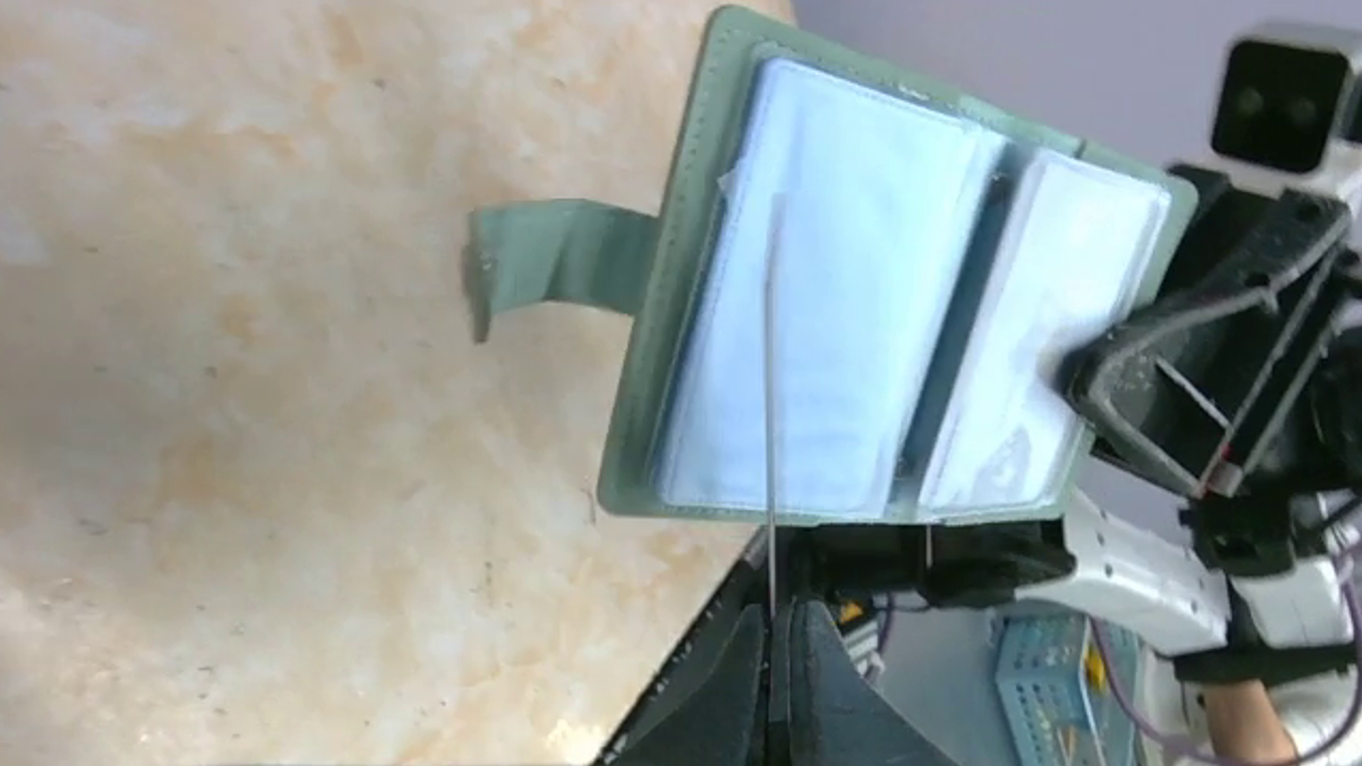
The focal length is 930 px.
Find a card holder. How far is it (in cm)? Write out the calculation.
Pixel: (857, 180)
Edge pixels: (753, 511), (886, 95)
Size in pixels = sqrt((886 - 753)^2 + (511 - 95)^2) = 437 px
True size: about 9.2 cm
Depth = focal length * true size / size in pixels = 930 * 9.2 / 437 = 19.6 cm
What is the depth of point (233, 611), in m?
0.255
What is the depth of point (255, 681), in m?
0.259
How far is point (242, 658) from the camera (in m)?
0.256
